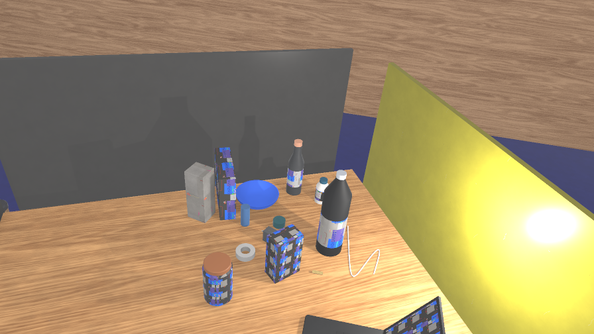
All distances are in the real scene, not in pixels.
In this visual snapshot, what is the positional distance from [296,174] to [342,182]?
1.184 feet

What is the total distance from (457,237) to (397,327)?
14.81 inches

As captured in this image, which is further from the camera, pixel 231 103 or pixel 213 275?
pixel 231 103

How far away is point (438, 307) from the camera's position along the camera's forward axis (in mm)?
1035

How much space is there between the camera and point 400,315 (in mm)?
1230

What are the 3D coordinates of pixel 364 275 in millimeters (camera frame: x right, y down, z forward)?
(215, 346, 1343)

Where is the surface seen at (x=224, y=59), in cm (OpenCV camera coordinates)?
(-27.1, -40.0, 157.4)

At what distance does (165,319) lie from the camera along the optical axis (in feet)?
3.779

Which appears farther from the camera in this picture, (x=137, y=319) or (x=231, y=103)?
(x=231, y=103)

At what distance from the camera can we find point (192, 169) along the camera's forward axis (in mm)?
1400

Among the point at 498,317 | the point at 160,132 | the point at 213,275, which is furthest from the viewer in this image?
the point at 160,132

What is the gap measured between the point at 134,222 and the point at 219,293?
1.555 ft

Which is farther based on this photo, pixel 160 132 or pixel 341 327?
pixel 160 132

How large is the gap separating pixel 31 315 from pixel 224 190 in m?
0.637

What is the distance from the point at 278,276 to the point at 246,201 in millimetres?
394

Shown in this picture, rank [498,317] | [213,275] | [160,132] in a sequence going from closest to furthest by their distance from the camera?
1. [213,275]
2. [498,317]
3. [160,132]

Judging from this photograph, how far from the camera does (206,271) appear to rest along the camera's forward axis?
1131 mm

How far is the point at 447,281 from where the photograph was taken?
1403mm

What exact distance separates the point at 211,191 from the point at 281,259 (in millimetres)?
377

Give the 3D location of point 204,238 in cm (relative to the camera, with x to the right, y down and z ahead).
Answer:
(-31.1, 24.2, 141.5)

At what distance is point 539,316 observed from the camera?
1060 mm

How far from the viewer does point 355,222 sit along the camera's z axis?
154.9 centimetres

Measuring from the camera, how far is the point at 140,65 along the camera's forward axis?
4.886 feet
